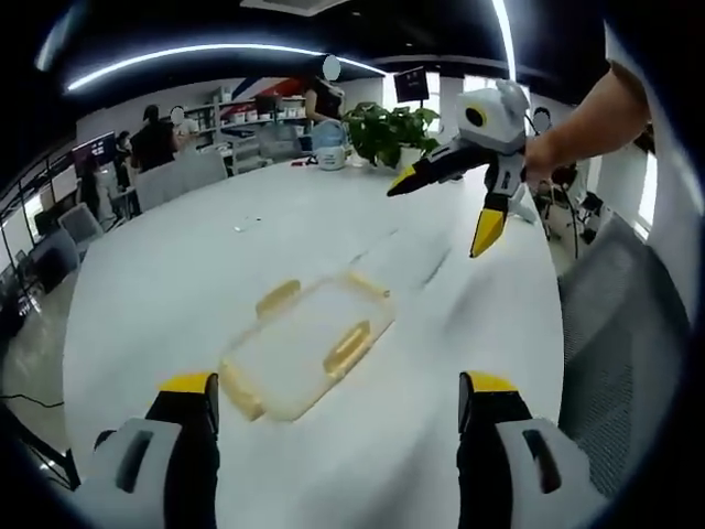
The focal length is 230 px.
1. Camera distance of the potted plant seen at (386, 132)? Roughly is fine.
around 68 centimeters
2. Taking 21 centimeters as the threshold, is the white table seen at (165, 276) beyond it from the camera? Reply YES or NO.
YES
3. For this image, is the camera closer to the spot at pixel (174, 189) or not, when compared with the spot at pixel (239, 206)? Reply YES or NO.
NO
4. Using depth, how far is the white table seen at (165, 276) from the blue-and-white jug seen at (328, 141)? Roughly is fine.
around 77 centimeters
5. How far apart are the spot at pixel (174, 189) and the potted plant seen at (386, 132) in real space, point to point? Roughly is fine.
around 88 centimeters
